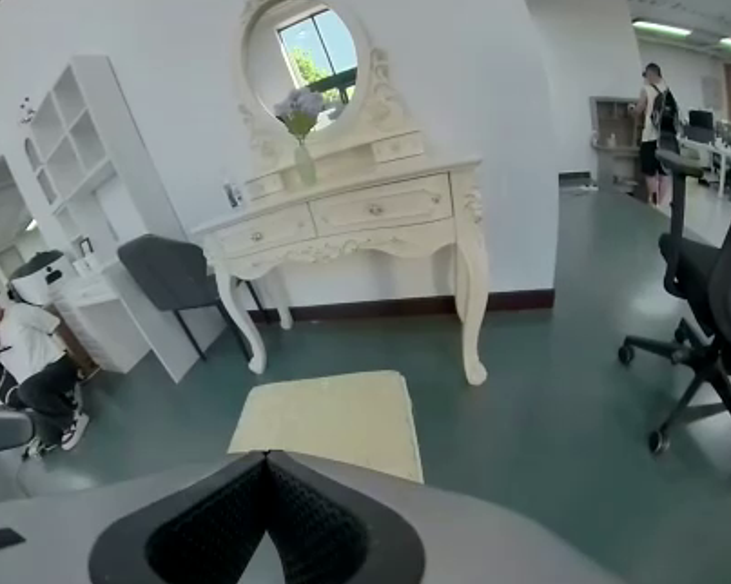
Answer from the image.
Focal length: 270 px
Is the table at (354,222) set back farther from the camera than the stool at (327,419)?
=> Yep
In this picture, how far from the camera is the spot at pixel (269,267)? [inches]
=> 38in
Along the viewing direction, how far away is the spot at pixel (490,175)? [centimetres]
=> 111cm
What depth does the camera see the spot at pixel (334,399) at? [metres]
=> 0.55m
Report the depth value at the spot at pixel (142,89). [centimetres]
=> 99cm
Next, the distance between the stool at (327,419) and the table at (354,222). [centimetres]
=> 57cm
